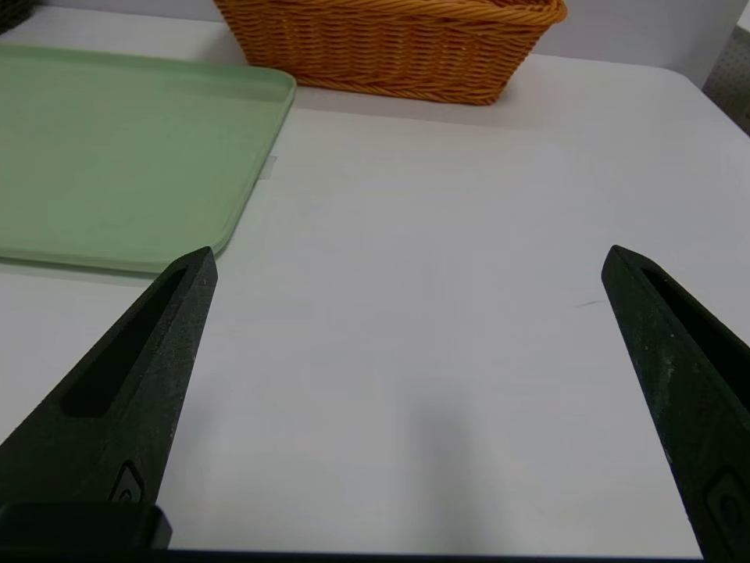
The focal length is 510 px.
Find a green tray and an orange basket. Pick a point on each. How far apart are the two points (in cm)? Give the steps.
Green tray: pixel (52, 155), depth ≈ 34.0 cm
Orange basket: pixel (424, 49), depth ≈ 40.8 cm
Gap across the image ≈ 27.8 cm
Depth gap = 40.8 − 34.0 = 6.8 cm
Distance = √(gap across the image² + depth gap²) = √(27.8² + 6.8²) = 28.6 cm
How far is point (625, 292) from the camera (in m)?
0.108
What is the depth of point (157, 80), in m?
0.438
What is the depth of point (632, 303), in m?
0.104
